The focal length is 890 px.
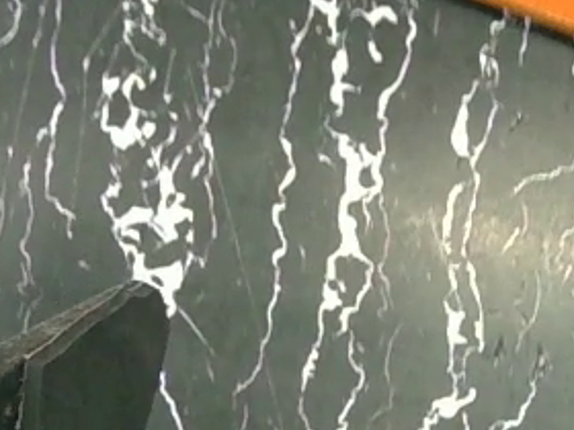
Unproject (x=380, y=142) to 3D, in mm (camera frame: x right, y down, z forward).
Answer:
(50, -38, 467)

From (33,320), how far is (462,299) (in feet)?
0.751

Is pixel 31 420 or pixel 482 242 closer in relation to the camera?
pixel 31 420

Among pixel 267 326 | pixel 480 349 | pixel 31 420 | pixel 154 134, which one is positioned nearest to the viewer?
pixel 31 420

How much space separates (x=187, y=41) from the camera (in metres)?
0.503

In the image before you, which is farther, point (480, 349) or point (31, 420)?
point (480, 349)

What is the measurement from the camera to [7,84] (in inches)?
20.79

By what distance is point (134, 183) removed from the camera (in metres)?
0.501

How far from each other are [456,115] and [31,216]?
23.6cm

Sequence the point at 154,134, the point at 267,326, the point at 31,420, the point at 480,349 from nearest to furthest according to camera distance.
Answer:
the point at 31,420 → the point at 480,349 → the point at 267,326 → the point at 154,134

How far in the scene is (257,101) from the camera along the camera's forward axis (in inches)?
19.20

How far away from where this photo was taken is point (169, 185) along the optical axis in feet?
1.624

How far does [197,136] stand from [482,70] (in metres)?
0.157

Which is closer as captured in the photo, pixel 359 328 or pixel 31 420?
pixel 31 420

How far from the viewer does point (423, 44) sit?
0.467 m

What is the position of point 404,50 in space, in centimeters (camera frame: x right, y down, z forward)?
(6.3, -8.8, 46.9)

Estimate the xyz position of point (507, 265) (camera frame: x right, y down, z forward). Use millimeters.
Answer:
(112, 26, 441)

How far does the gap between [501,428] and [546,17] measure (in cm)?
20.8

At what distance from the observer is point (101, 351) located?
129 mm

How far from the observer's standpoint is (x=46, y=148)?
517 mm

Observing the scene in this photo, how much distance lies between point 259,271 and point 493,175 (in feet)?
0.432

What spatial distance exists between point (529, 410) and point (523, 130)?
14.3cm

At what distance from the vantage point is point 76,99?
0.516m
